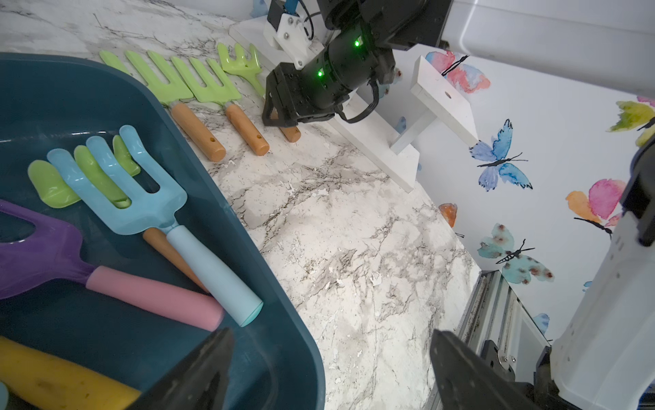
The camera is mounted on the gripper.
How much should the hand move in the plane at right angles to the fingers to point right at the dark teal storage box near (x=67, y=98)?
(A) left 9.2 in, then down 3.1 in (B) left 9.2 in, then up 3.1 in (C) right 9.2 in, then up 3.1 in (D) right 9.2 in, then down 3.1 in
B
Determine the left-right offset of the pink handle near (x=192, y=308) from the fingertips.
(A) right 4.7 in (B) left 4.7 in
B
In the approach direction, what's the distance between the fingertips and the pink handle?
(A) 6.1 in (B) 0.8 in (C) 3.1 in (D) 1.6 in
C
